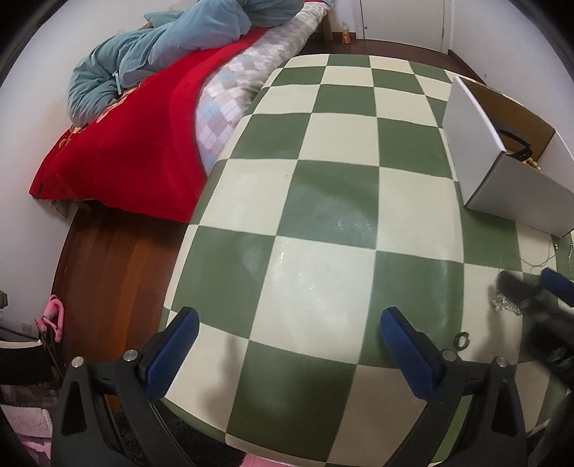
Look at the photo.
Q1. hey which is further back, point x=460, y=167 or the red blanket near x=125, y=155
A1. red blanket near x=125, y=155

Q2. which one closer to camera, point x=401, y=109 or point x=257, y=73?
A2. point x=401, y=109

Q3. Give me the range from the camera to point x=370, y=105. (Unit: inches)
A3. 8.4

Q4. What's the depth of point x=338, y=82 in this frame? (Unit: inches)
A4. 9.7

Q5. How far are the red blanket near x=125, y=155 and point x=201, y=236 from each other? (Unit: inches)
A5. 14.8

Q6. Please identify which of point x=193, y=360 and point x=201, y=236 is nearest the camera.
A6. point x=193, y=360

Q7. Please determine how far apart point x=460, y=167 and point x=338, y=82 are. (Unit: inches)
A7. 8.1

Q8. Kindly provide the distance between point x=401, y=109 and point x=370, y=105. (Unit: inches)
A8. 1.6

